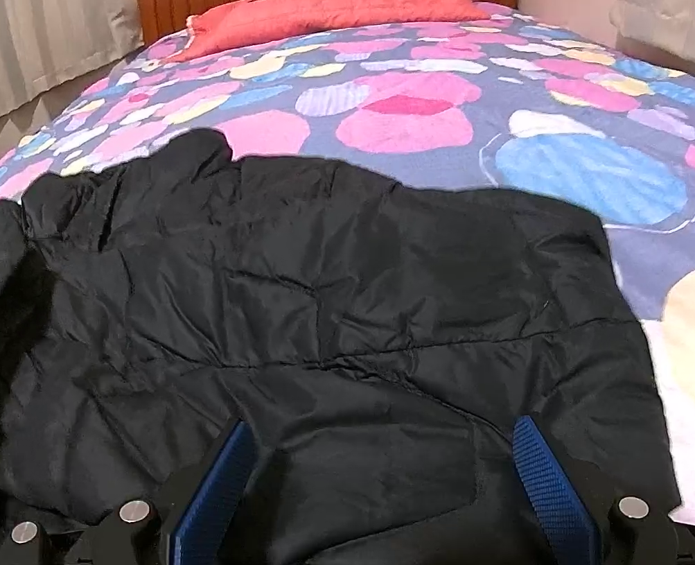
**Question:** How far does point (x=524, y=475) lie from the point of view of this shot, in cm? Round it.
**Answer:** 9 cm

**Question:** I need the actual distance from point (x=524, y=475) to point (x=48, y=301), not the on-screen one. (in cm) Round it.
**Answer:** 23 cm

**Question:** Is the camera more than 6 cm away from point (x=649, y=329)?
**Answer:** Yes

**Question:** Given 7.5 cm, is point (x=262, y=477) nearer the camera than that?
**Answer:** No

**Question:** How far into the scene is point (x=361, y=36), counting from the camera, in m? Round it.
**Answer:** 0.82 m

